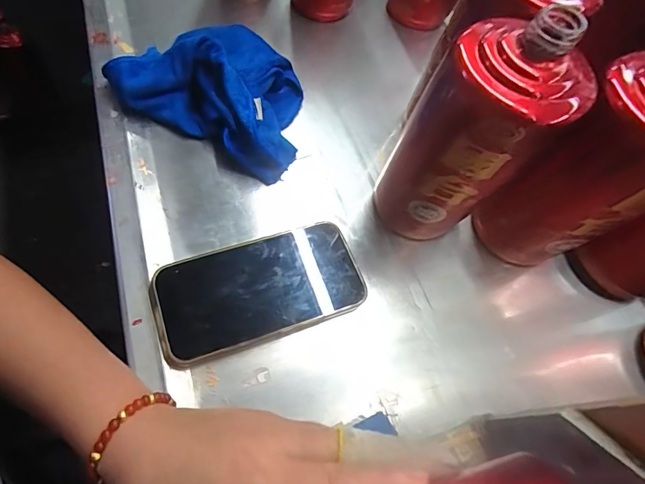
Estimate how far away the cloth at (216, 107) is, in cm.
41.7
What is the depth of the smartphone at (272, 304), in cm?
33.5
